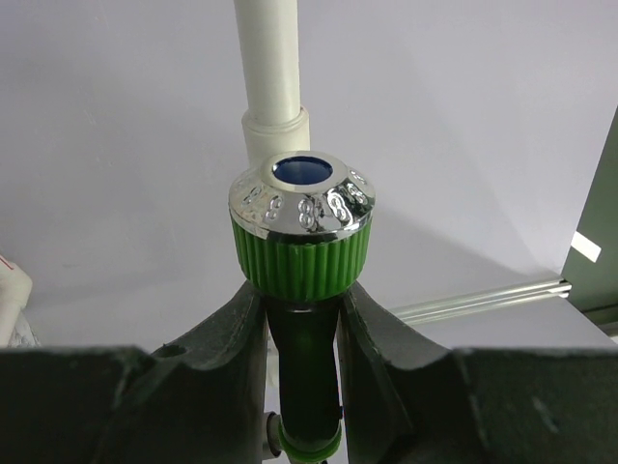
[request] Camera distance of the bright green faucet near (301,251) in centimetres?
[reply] I'd say 9cm.
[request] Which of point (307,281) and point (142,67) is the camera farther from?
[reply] Point (142,67) is the farther one.
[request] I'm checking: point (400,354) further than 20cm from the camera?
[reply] No.
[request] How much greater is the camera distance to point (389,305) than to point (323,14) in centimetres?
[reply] Roughly 25cm.
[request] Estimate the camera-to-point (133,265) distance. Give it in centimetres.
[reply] It's 56cm away.
